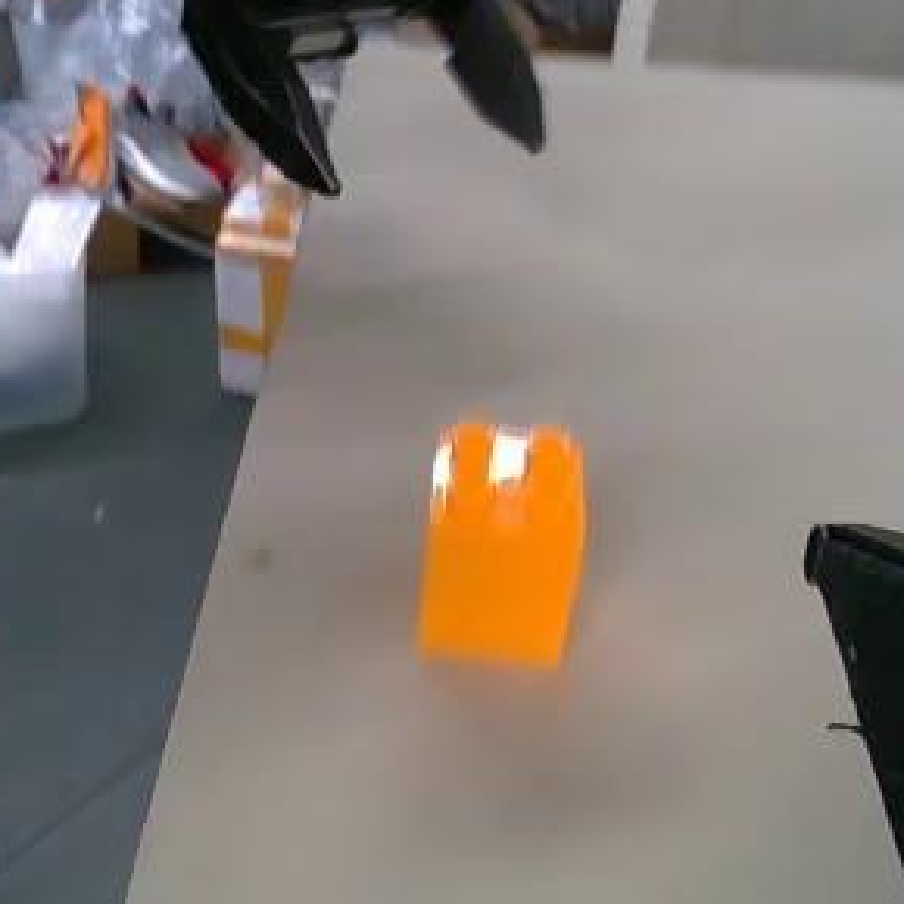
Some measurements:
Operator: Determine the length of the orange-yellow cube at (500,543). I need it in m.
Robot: Roughly 0.051 meters.
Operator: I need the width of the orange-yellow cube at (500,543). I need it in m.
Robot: Roughly 0.031 meters.
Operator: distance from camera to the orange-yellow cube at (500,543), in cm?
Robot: Roughly 24.3 centimeters.
